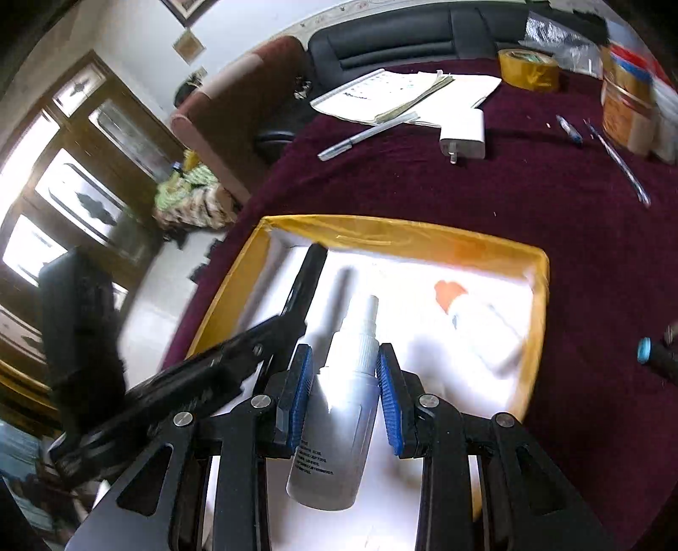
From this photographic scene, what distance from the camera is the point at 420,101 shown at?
28.8cm

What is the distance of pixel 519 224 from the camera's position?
0.537 feet

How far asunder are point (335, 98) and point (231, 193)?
107.8cm

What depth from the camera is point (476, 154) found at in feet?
0.67

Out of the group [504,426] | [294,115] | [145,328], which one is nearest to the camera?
[504,426]

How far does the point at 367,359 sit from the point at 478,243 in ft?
0.31

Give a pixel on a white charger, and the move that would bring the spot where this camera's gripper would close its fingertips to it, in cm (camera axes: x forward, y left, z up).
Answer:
(464, 132), offset (7.0, -11.9, 18.6)

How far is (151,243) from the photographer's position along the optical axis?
2.28m

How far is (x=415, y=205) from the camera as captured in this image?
21.3 centimetres

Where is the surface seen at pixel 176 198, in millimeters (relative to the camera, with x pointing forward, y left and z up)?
(1582, 1225, 659)

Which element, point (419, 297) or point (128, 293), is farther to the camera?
point (128, 293)

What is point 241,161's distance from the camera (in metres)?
1.10

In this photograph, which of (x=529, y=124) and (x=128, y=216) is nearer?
(x=529, y=124)

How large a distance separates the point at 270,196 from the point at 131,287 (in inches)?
111.91

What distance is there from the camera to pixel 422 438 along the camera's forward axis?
6.3 cm

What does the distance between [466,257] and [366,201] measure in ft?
0.40

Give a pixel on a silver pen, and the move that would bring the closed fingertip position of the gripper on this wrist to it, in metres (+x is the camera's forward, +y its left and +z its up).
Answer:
(365, 134), offset (0.158, -0.031, 0.227)

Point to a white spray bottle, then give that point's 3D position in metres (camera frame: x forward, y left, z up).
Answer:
(339, 407), at (0.086, 0.000, -0.043)

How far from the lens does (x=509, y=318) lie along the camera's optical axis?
0.14 metres

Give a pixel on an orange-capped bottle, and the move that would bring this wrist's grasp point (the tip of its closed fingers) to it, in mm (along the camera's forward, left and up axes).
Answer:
[479, 322], offset (-3, -74, 17)

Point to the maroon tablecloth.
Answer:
(572, 204)

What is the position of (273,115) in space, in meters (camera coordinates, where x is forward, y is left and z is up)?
(1.112, 0.351, 0.893)
